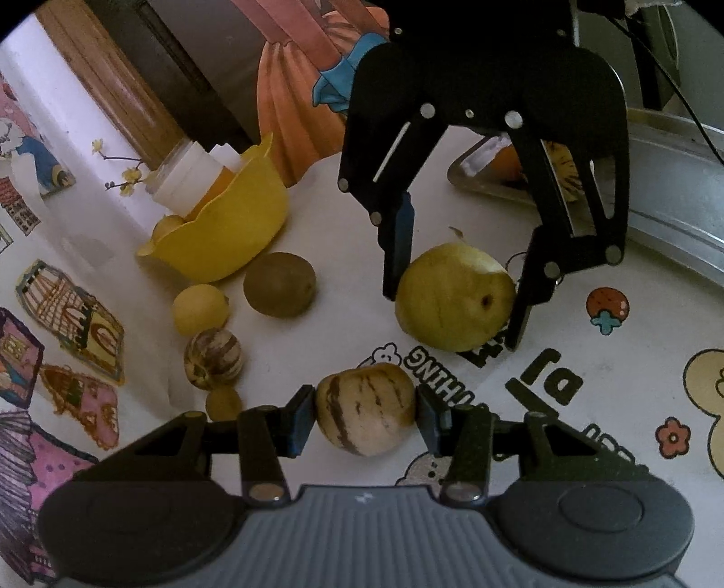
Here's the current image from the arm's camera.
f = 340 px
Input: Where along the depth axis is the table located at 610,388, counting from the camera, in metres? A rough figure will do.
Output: Approx. 0.12 metres.
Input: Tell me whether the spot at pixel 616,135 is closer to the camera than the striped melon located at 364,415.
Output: Yes.
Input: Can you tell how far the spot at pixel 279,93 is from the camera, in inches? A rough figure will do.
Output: Approx. 24 inches.
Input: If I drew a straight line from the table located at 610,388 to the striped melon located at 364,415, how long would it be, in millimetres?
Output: Approx. 113 millimetres.
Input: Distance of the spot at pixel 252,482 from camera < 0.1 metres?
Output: Yes.
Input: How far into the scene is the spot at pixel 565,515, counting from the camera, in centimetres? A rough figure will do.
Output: Approx. 4 centimetres.
